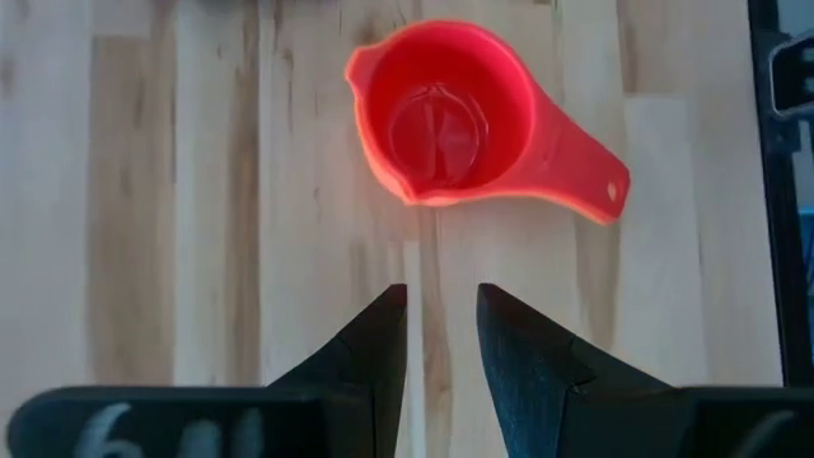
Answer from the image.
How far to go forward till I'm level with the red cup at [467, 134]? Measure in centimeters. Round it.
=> 14 centimeters
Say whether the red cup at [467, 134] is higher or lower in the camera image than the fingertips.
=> higher
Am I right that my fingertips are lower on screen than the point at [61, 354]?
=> no
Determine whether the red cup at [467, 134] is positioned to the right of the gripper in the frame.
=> yes
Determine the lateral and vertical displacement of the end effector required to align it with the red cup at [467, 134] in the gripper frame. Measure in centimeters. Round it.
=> 2 centimeters right / 3 centimeters up
